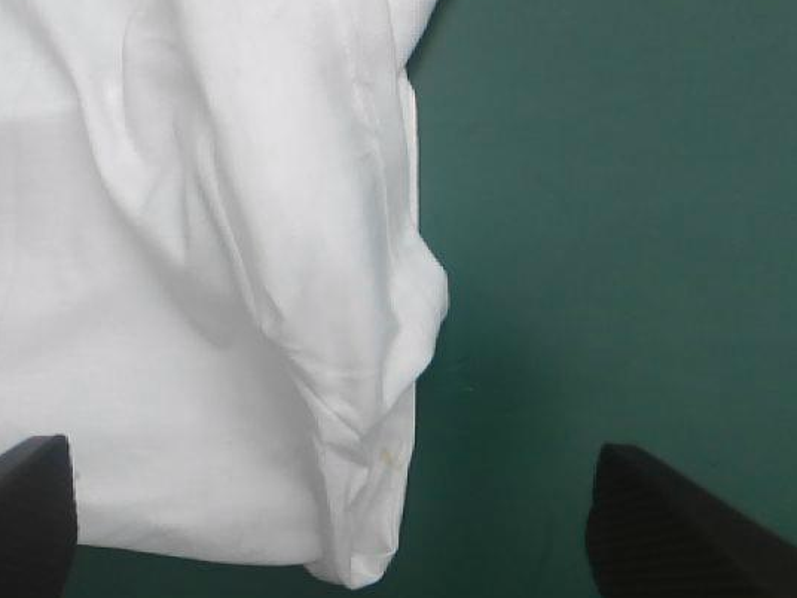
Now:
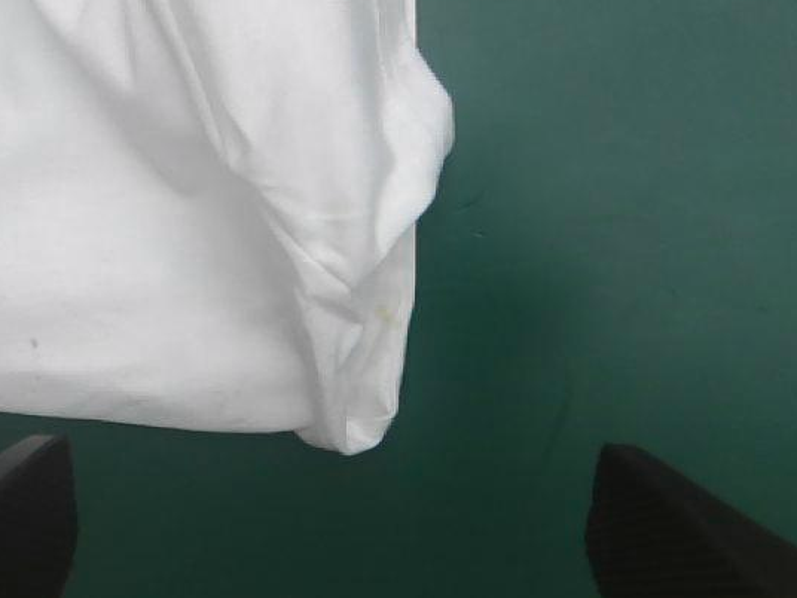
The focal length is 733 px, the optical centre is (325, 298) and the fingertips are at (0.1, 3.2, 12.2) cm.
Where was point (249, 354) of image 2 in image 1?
[267, 491]
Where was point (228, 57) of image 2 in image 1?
[268, 247]
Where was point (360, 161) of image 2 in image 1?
[371, 328]
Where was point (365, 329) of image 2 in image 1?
[371, 472]
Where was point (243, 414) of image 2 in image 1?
[258, 547]
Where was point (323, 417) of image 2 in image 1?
[332, 553]
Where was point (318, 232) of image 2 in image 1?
[335, 388]
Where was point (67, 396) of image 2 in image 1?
[101, 526]
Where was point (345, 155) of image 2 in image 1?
[359, 324]
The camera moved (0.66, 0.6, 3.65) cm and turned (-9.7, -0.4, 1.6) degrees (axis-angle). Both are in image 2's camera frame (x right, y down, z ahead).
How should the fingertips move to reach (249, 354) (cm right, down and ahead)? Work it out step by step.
Same point in image 1: (267, 491)
Lens distortion: small
With the camera's turn undone = (267, 491) rotated by (9.7, 0.4, -1.6) degrees = (277, 364)
Disparity in x = 277 - 249 = 28 px
Pixels from centre = 277 - 325 = -48 px
Depth = (focal length × move right - pixels from centre × move ahead) / disparity = (733 × 0.66 - (-48) × 3.65) / 28 = (483.78 - (-175.2)) / 28 = 658.98 / 28 = 23.5 cm
Right of the camera = (x - centre x) × depth / focal length = (249 - 325) × 23.5 / 733 = -2.4 cm
Down from the camera = (y - centre y) × depth / focal length = (354 - 298) × 23.5 / 733 = 1.8 cm
Offset = (right, down, depth) - fingertips = (-2.4, 1.8, 23.5) - (0.1, 3.2, 12.2) = (-2.5, -1.4, 11.3) cm
Between the fingers? no
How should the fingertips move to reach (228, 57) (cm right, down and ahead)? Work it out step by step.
Same point in image 1: (268, 247)
Lens distortion: small
With the camera's turn undone = (268, 247) rotated by (9.7, 0.4, -1.6) degrees = (269, 121)
Disparity in y = 121 - 57 = 64 px
Pixels from centre = 121 - 298 = -177 px
Depth = (focal length × move down - pixels from centre × move ahead) / disparity = (733 × 0.6 - (-177) × 3.65) / 64 = (439.8 - (-646.05)) / 64 = 1085.85 / 64 = 17.0 cm
Right of the camera = (x - centre x) × depth / focal length = (228 - 325) × 17.0 / 733 = -2.2 cm
Down from the camera = (y - centre y) × depth / focal length = (57 - 298) × 17.0 / 733 = -5.6 cm
Offset = (right, down, depth) - fingertips = (-2.2, -5.6, 17.0) - (0.1, 3.2, 12.2) = (-2.3, -8.8, 4.8) cm
Between the fingers? no
